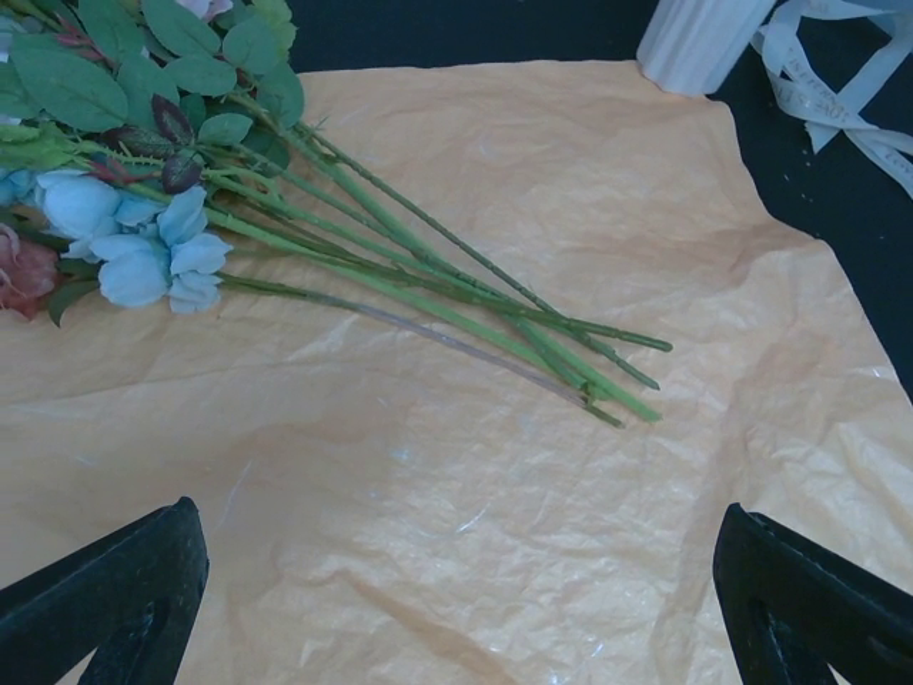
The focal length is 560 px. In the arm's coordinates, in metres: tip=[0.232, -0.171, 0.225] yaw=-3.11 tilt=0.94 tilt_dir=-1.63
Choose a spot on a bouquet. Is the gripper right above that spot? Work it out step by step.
Bouquet: at (153, 132)
Where the gripper would land: (410, 608)
Error right in the picture ≈ -0.157 m
Error up in the picture ≈ 0.232 m
Picture right, in the arm's axes = (cos(yaw), sin(yaw)) = (cos(-3.11), sin(-3.11)) = (-1.000, -0.032)
Picture up, in the arm's axes = (-sin(yaw), cos(yaw)) = (0.032, -1.000)
Move = error right × picture right + error up × picture up = -0.157 × (-1.000, -0.032) + 0.232 × (0.032, -1.000) = (0.164, -0.227) m
Target = tip + move = (0.232, -0.171) + (0.164, -0.227) = (0.396, -0.398) m
Distance to move = √(0.164² + (-0.227)²) = 0.280 m
Lined up (within 0.02 m)? 0.280 ≥ 0.02, so no
